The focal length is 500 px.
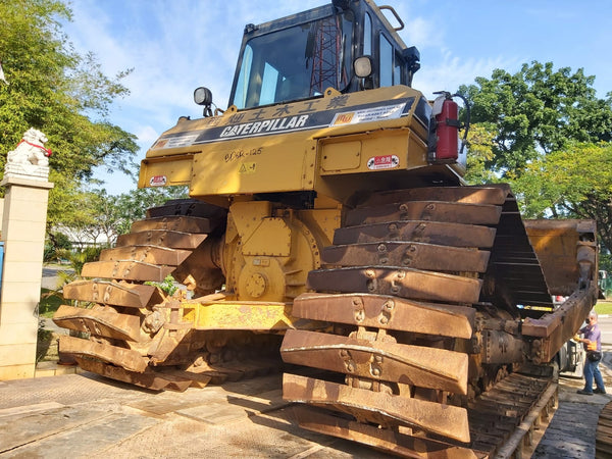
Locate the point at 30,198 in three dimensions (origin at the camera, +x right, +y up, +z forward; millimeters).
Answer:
(-3407, 384, 6172)

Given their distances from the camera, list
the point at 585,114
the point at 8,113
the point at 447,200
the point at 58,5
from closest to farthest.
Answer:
1. the point at 447,200
2. the point at 8,113
3. the point at 58,5
4. the point at 585,114

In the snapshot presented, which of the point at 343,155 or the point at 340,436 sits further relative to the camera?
the point at 343,155

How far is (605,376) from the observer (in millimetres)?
9344

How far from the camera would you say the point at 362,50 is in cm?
542

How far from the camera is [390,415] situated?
117 inches

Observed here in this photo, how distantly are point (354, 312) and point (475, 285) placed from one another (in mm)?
802

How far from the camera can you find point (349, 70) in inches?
211

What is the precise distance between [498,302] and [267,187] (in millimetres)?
3240

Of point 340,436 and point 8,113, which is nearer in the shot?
point 340,436

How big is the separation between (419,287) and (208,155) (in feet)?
9.70

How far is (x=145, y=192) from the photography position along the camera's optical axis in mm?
29984

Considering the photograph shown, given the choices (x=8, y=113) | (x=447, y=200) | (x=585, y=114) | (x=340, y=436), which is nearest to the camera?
(x=340, y=436)

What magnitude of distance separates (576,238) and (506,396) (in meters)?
2.16

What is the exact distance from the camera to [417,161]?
425 centimetres

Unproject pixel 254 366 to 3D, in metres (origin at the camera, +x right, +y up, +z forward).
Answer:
(-0.61, -1.62, 5.92)

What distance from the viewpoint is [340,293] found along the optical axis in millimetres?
3709

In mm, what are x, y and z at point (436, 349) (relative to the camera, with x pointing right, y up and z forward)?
(779, -718, 2996)

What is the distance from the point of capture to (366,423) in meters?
3.34

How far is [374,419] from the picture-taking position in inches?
125

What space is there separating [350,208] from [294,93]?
1.59 metres

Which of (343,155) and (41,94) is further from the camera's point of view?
(41,94)

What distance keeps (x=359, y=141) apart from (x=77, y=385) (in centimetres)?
380
